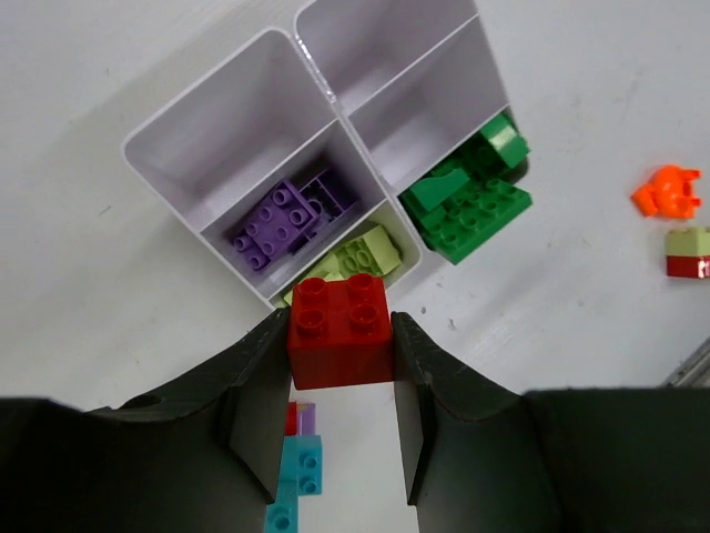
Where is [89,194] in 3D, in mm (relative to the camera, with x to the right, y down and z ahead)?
(-194, -56, 311)

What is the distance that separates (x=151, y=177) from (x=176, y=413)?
176mm

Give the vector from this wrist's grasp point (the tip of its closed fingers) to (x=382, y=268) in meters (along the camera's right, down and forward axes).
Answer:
(0.022, -0.019, 0.152)

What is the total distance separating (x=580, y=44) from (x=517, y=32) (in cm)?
5.8

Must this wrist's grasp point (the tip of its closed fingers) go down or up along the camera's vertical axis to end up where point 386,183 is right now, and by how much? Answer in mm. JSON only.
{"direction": "up", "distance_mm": 67}

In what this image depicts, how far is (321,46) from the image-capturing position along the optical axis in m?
0.25

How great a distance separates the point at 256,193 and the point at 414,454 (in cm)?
18.3

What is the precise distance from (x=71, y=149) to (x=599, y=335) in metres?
0.45

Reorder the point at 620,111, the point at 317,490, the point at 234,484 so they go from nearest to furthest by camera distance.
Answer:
the point at 234,484 < the point at 317,490 < the point at 620,111

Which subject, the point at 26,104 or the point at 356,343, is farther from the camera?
the point at 26,104

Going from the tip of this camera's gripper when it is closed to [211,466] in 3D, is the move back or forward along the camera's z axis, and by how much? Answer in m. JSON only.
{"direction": "back", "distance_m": 0.082}

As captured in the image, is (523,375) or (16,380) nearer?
(16,380)

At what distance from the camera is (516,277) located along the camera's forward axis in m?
0.37

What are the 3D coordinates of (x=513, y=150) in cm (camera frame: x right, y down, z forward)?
(9.6, -7.5, 26.7)

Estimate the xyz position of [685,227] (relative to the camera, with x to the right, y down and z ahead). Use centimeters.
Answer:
(29.9, -4.2, 39.3)

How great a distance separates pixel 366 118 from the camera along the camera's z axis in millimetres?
287

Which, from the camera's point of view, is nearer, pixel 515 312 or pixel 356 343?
pixel 356 343

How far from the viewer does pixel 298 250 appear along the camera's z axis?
0.29 meters

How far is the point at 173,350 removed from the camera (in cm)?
32.8

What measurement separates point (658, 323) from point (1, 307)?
0.54 metres

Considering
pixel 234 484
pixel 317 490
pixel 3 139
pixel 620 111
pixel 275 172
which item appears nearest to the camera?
pixel 234 484

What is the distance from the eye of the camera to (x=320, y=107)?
23.1cm

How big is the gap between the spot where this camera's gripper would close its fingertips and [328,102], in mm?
123

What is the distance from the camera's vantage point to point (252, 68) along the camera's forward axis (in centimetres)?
21.5

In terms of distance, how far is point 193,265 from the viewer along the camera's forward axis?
326 millimetres

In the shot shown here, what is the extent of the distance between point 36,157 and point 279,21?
7.89 inches

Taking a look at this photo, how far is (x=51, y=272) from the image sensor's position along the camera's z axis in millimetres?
310
